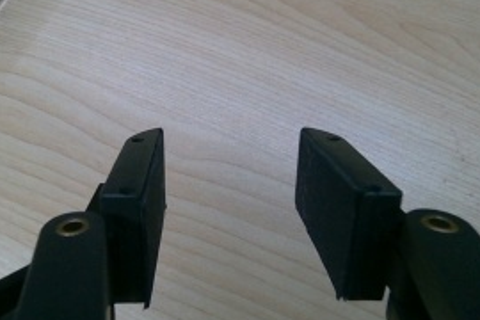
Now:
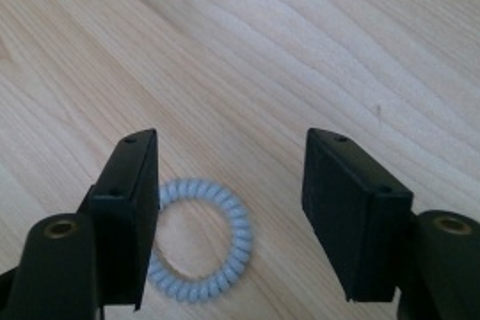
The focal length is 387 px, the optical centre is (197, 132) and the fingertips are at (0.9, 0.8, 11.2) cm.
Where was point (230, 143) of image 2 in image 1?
out of view
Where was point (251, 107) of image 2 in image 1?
out of view
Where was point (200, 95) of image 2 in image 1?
out of view
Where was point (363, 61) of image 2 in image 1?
[80, 126]
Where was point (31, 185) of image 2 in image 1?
out of view
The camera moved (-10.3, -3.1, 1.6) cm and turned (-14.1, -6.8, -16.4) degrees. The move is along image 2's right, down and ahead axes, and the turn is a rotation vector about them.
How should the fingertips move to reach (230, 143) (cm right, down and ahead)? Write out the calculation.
Same point in image 1: out of view, so can't triangulate
Depth by eye ~ 17.9 cm
Right of the camera = (x - centre x) * depth / focal length = (230 - 197) * 17.9 / 387 = 1.5 cm
Down from the camera = (y - centre y) * depth / focal length = (143 - 132) * 17.9 / 387 = 0.5 cm
From the fingertips = (right, down, depth) - fingertips = (1.5, 0.5, 17.9) - (0.9, 0.8, 11.2) = (0.6, -0.3, 6.7) cm
Would closing now pinch that exact spot? no
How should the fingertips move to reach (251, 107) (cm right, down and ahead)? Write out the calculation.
Same point in image 1: out of view, so can't triangulate
Depth by eye ~ 18.0 cm
Right of the camera = (x - centre x) * depth / focal length = (251 - 197) * 18.0 / 387 = 2.5 cm
Down from the camera = (y - centre y) * depth / focal length = (107 - 132) * 18.0 / 387 = -1.2 cm
From the fingertips = (right, down, depth) - fingertips = (2.5, -1.2, 18.0) - (0.9, 0.8, 11.2) = (1.6, -2.0, 6.8) cm
Would closing now pinch that exact spot? no
